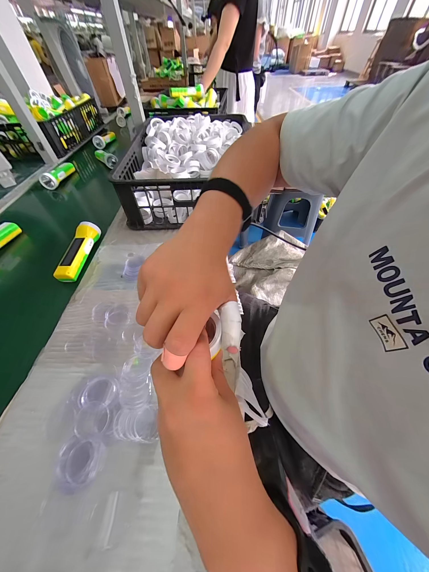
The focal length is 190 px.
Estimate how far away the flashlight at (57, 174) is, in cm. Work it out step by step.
Endpoints: (41, 185), (75, 168)
True span ≈ 14.6 cm
Span in the image = √((75 - 41)² + (185 - 168)²) = 38 px
Distance = focal length · true span / span in the image = 190 · 14.6 / 38 = 73.0 cm
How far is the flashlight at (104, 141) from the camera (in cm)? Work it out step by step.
Endpoints: (93, 144), (116, 136)
True span ≈ 12.5 cm
Span in the image = √((116 - 93)² + (144 - 136)²) = 24 px
Distance = focal length · true span / span in the image = 190 · 12.5 / 24 = 99.0 cm
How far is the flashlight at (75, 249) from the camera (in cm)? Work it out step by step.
Endpoints: (93, 223), (61, 282)
True span ≈ 16.3 cm
Span in the image = √((93 - 61)² + (282 - 223)²) = 67 px
Distance = focal length · true span / span in the image = 190 · 16.3 / 67 = 46.2 cm
